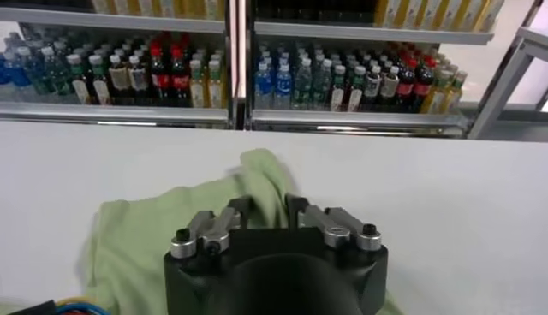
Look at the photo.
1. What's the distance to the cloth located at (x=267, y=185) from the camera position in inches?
It's about 10.1 inches away.
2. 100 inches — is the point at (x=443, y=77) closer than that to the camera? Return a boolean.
True
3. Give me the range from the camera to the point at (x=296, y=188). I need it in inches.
About 9.7 inches from the camera.
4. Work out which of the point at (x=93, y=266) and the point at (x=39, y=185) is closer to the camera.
It looks like the point at (x=93, y=266) is nearer.
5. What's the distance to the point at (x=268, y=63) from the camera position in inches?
Around 44.0 inches.
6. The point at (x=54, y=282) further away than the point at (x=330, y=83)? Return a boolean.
False
